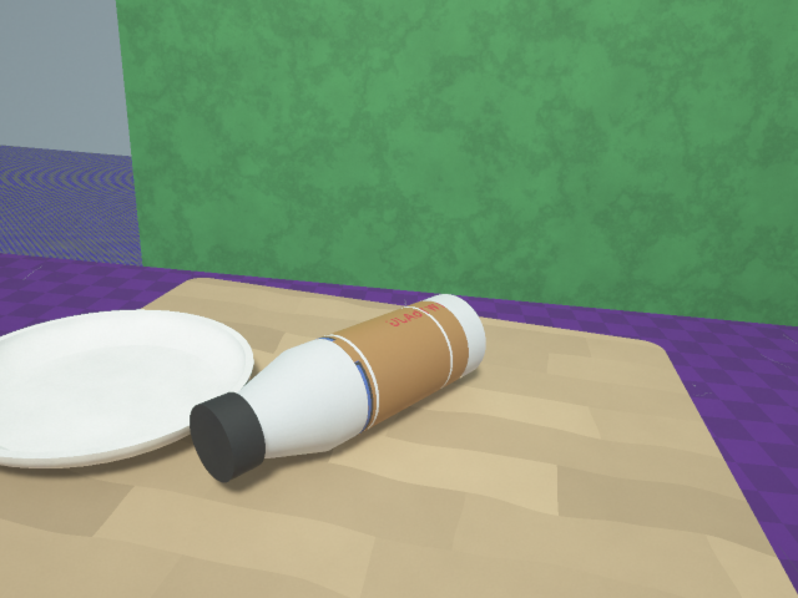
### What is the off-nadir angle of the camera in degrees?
Roughly 68°.

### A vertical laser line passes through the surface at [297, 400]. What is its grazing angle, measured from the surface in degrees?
Roughly 41°.

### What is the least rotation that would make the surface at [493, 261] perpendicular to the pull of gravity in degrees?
Roughly 90°.

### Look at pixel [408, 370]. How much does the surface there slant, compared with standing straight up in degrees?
Roughly 22°.

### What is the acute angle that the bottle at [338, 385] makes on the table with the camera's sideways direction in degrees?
Roughly 48°.

